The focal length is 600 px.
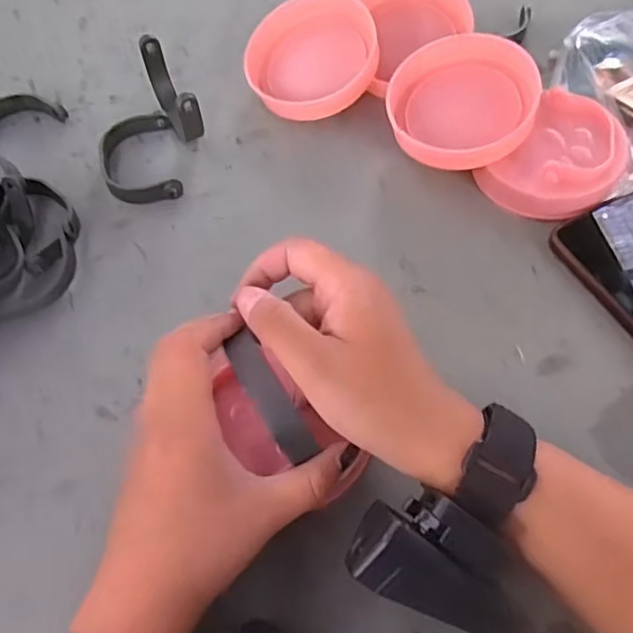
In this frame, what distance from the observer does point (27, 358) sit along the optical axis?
349 millimetres

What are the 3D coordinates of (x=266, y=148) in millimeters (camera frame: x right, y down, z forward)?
(-36, -121, 432)

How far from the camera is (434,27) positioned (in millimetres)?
450

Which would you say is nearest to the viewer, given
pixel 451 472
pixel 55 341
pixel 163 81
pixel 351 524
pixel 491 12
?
pixel 451 472

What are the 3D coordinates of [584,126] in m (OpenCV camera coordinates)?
(0.174, -0.123, 0.391)

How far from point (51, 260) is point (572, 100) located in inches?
13.87

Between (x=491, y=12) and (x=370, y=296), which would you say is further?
(x=491, y=12)

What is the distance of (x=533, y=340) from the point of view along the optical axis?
348 millimetres

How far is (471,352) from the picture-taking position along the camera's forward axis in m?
0.342

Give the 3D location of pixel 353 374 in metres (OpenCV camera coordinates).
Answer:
(0.015, 0.024, 0.246)

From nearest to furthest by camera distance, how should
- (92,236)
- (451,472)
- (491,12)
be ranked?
(451,472) → (92,236) → (491,12)

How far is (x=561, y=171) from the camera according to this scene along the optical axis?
37.0cm

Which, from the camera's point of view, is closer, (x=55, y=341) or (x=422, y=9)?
(x=55, y=341)

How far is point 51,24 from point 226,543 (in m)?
0.457

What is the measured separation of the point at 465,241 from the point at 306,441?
7.21 inches

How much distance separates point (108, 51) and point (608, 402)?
44.5 cm

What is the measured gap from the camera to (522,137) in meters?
0.389

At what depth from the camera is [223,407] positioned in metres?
0.303

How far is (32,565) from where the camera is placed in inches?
11.79

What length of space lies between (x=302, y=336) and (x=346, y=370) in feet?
0.076

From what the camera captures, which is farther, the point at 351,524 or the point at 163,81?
the point at 163,81

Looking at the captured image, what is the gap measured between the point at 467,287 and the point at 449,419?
139 millimetres

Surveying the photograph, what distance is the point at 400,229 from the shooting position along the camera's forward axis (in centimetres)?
39.1
